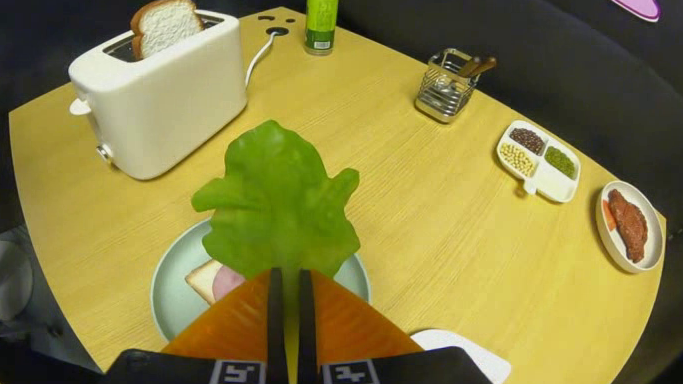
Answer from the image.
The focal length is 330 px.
<question>For my depth test, please say which of the light wooden table at (448, 232) and the green label at (321, 9) is the farther object. Answer in a sentence.</question>
<answer>The green label is farther.</answer>
<question>Please tell me the depth of pixel (184, 54) as seen from the camera. Answer in a sentence.</question>
<answer>That's 28 centimeters.</answer>
<question>Am I right that pixel (317, 300) is closer to the camera than the round pale green plate at (172, 279), or not? (yes/no)</question>
<answer>yes</answer>
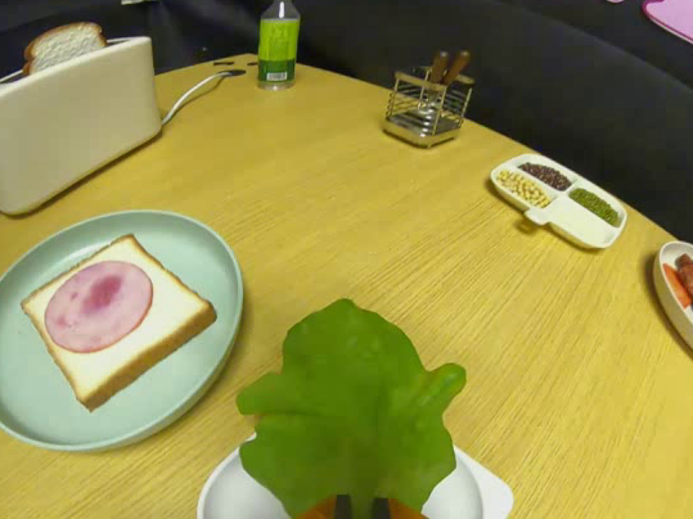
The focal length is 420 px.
<question>For my depth test, please say which of the green plate at (23, 402) and pixel (625, 153) is the farther object. Answer in a sentence.</question>
<answer>Pixel (625, 153) is farther.</answer>
<question>Please tell me the depth of the toaster at (63, 125) as seen from the camera. Answer in a sentence.</question>
<answer>That's 33 centimeters.</answer>
<question>Am I right that pixel (147, 350) is closer to the camera than pixel (646, 183), or not? (yes/no)</question>
<answer>yes</answer>
